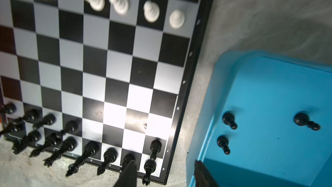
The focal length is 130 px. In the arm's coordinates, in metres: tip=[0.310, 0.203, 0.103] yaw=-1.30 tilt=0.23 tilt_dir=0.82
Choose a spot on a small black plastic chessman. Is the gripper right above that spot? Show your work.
Small black plastic chessman: at (128, 156)
Where the gripper would land: (171, 117)
Offset right in the image ~ -0.064 m
Offset up in the image ~ -0.064 m
Image right, in the arm's axes = (cos(yaw), sin(yaw)) = (cos(-1.30), sin(-1.30)) = (0.267, -0.964)
Image up, in the arm's axes = (-sin(yaw), cos(yaw)) = (0.964, 0.267)
Move = offset right * image right + offset up * image up = -0.064 * (0.267, -0.964) + (-0.064) * (0.964, 0.267) = (-0.079, 0.045) m
Target = tip + move = (0.310, 0.203) + (-0.079, 0.045) = (0.231, 0.248) m
Distance to move = sqrt((-0.079)**2 + 0.045**2) = 0.091 m
Lined up (within 0.02 m)? 0.091 >= 0.02, so no
